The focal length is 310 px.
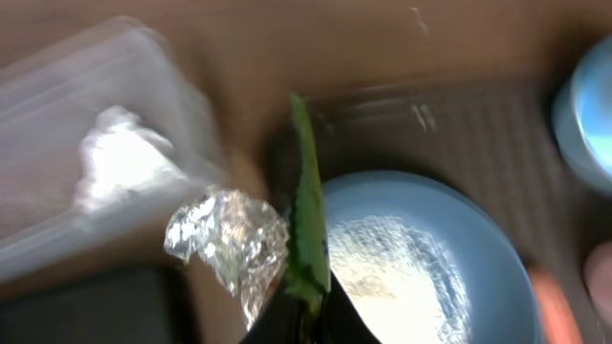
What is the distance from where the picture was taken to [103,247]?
31.1cm

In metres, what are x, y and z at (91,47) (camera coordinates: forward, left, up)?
(0.356, 0.252, 0.145)

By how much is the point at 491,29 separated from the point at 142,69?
0.34 m

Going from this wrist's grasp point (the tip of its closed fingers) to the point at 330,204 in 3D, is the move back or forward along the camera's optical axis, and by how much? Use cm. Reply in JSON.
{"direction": "forward", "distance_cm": 17.6}

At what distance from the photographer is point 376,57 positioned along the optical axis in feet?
1.02

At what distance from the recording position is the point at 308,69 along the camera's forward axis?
0.32 metres

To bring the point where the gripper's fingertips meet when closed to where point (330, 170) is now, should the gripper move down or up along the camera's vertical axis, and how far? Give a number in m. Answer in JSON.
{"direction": "up", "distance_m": 0.036}

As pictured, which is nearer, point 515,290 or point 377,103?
point 515,290

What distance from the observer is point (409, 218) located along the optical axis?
0.28 meters

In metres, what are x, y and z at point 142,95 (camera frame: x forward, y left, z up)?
(0.310, 0.167, 0.078)

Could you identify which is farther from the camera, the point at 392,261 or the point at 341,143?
the point at 341,143

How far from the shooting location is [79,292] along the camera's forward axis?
30.3cm

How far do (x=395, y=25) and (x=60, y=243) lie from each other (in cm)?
41.0

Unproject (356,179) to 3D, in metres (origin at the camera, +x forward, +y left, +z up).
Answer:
(0.291, -0.045, -0.006)

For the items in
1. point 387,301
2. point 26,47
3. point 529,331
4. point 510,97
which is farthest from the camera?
point 26,47

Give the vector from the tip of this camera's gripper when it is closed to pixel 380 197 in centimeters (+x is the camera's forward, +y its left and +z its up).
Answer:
(17.8, -6.4, 1.2)

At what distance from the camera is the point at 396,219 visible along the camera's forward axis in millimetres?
278

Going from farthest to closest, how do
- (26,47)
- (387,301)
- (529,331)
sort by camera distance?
1. (26,47)
2. (387,301)
3. (529,331)

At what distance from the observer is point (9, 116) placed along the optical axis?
33.0 centimetres

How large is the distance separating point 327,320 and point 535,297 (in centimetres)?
22.3

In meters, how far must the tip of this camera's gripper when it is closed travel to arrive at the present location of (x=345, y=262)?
0.19

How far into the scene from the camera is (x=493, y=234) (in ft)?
0.77

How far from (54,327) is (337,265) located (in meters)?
0.28

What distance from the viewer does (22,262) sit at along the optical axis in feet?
1.04

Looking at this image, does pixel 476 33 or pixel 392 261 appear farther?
pixel 476 33

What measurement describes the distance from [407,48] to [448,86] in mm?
56

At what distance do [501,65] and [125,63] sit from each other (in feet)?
1.20
